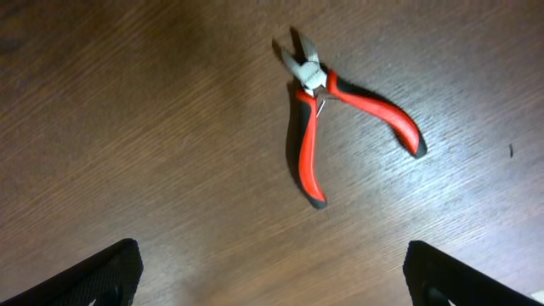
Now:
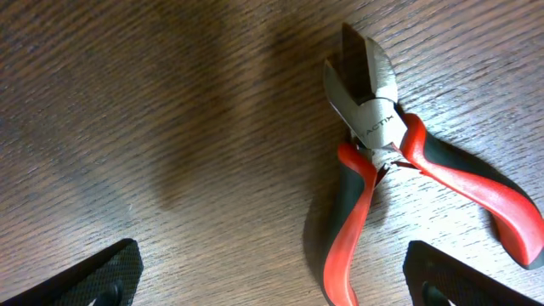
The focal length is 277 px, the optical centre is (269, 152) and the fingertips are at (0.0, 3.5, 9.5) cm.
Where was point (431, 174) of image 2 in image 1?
[346, 100]
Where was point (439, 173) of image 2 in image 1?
[348, 99]
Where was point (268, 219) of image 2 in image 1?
[264, 143]
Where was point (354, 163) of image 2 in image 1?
[303, 97]
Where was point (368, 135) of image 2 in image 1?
[308, 81]
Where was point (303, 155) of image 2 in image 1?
[279, 100]
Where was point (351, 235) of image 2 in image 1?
[310, 139]
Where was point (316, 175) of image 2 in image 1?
[288, 111]
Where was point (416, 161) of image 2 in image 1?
[334, 92]
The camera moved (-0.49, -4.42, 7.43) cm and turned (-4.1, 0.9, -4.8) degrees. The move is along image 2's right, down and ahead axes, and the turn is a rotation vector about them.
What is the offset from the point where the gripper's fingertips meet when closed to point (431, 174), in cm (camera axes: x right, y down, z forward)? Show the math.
Same point in image 1: (346, 100)
Lens distortion: small
Without the rotation = (346, 100) rotated by (4.1, -0.9, 4.8) degrees = (347, 86)
Shift in y = 86 − 174 = -88 px
Pixels from centre = 86 − 152 = -66 px
Depth = (focal length × move down − pixels from centre × move ahead) / shift = (277 × (-4.42) − (-66) × 7.43) / (-88) = (-1224.34 − (-490.38)) / (-88) = -733.96 / (-88) = 8.3 cm
Right of the camera = (x − centre x) × depth / focal length = (431 − 269) × 8.3 / 277 = 4.9 cm
Down from the camera = (y − centre y) × depth / focal length = (174 − 152) × 8.3 / 277 = 0.7 cm
Offset = (right, down, depth) − fingertips = (4.9, 0.7, 8.3) − (0.0, 3.5, 9.5) = (4.9, -2.8, -1.2) cm
If I closed now, would that point be between the fingertips? no
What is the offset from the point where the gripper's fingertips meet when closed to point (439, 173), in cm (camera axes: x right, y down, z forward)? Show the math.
Same point in image 1: (348, 99)
Lens distortion: small
Without the rotation = (348, 99) rotated by (4.1, -0.9, 4.8) degrees = (350, 85)
Shift in x = 350 − 439 = -89 px
Pixels from centre = 350 − 269 = 81 px
Depth = (focal length × move right − pixels from centre × move ahead) / shift = (277 × (-0.49) − 81 × 7.43) / (-89) = (-135.73 − 601.83) / (-89) = -737.56 / (-89) = 8.3 cm
Right of the camera = (x − centre x) × depth / focal length = (439 − 269) × 8.3 / 277 = 5.1 cm
Down from the camera = (y − centre y) × depth / focal length = (173 − 152) × 8.3 / 277 = 0.6 cm
Offset = (right, down, depth) − fingertips = (5.1, 0.6, 8.3) − (0.0, 3.5, 9.5) = (5.1, -2.9, -1.2) cm
If I closed now, would that point be between the fingertips? no
